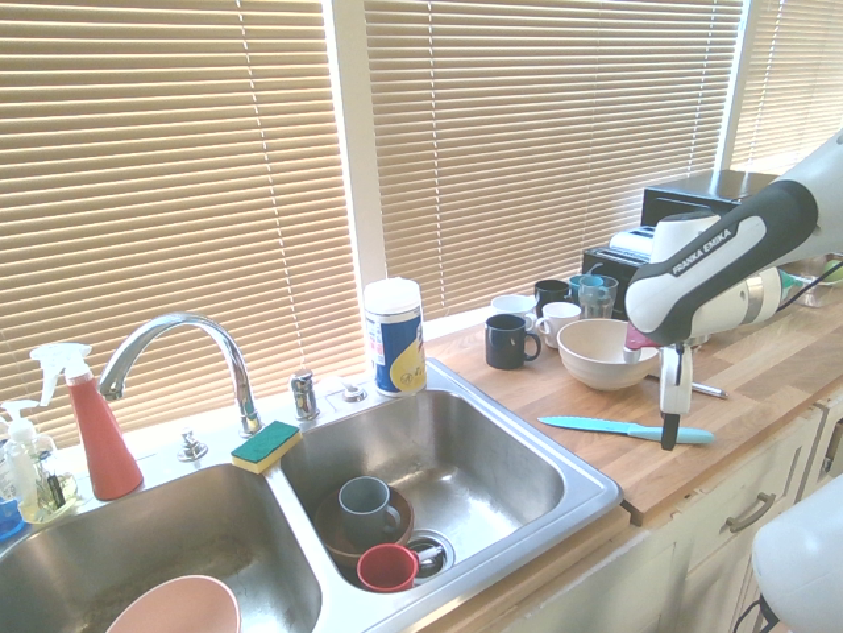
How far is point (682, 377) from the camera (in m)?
0.68
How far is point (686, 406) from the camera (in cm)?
69.0
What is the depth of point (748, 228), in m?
0.47
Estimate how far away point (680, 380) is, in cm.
68.3
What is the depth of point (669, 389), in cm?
69.1
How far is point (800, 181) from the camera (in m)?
0.44
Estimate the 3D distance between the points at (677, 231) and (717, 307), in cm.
12.7
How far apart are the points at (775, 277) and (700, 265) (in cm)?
13.9
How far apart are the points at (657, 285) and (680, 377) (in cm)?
16.5
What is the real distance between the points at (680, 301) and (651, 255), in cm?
17.0
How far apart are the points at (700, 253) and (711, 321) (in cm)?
10.9
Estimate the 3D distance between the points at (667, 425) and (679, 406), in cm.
7.7
